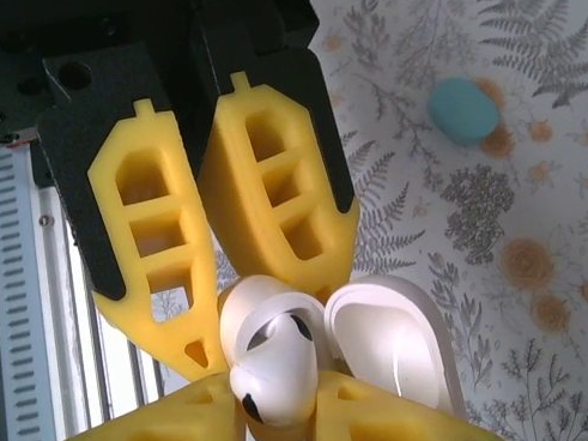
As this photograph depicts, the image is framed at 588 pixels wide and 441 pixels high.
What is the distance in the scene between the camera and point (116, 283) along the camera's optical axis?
0.089 m

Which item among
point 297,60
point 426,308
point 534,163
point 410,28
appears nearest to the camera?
point 426,308

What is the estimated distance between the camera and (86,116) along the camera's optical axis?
0.086 metres

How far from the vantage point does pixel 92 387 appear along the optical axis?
0.373 metres

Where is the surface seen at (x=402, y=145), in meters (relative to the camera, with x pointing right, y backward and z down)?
(0.094, -0.412, -0.065)

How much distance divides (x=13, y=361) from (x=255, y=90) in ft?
1.275

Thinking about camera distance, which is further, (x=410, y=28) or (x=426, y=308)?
(x=410, y=28)

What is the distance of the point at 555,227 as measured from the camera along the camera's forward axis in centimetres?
39.4

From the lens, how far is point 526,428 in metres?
0.362

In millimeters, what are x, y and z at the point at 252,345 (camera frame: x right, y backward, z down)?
(-8, -89, 24)

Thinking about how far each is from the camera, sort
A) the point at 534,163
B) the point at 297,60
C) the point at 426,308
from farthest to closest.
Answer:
the point at 534,163, the point at 297,60, the point at 426,308

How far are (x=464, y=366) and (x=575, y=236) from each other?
14.1 centimetres

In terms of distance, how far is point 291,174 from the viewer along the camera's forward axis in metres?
0.107

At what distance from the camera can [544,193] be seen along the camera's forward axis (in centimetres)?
40.0

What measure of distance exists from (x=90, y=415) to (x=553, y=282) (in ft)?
1.274

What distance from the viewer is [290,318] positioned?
8.8 cm

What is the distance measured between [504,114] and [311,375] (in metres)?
0.400

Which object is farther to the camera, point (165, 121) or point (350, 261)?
point (350, 261)

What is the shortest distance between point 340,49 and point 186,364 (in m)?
0.391

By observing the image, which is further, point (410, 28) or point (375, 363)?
point (410, 28)

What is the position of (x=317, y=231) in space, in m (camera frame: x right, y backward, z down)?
(0.005, -0.109, 0.003)

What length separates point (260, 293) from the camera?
0.093 metres

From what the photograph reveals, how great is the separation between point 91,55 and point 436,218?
349 millimetres
